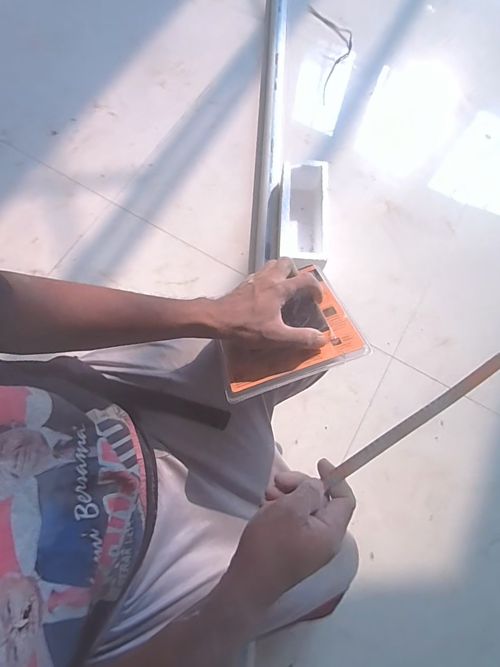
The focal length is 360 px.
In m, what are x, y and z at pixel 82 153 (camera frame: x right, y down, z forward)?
(-0.463, -0.496, 0.991)

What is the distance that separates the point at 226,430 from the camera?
19.49 inches

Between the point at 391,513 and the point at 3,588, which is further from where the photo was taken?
the point at 391,513

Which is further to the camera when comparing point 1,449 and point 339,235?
point 339,235

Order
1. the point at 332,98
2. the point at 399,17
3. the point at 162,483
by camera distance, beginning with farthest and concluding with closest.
1. the point at 399,17
2. the point at 332,98
3. the point at 162,483

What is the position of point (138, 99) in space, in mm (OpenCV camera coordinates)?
(-323, -674, 1037)

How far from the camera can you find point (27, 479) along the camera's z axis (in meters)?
0.254

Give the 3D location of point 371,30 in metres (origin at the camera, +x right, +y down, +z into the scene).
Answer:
(0.406, -1.015, 1.206)

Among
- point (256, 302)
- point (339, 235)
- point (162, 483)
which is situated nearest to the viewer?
point (256, 302)

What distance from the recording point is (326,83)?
3.601 ft

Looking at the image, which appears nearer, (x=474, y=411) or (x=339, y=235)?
(x=474, y=411)

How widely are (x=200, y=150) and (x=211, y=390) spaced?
0.782m

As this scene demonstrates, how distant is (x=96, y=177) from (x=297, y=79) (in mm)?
642

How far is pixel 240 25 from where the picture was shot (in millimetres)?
1133

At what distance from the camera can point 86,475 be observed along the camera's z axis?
30.5cm

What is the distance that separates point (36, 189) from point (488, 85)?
1371 mm

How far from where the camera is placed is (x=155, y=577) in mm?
421

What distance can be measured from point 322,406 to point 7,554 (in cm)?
64.9

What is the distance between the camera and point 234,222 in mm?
921

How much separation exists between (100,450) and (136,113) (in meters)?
1.026

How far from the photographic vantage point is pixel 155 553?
42.2cm

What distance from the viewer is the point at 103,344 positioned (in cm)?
41.0

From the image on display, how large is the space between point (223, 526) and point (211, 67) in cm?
121.8
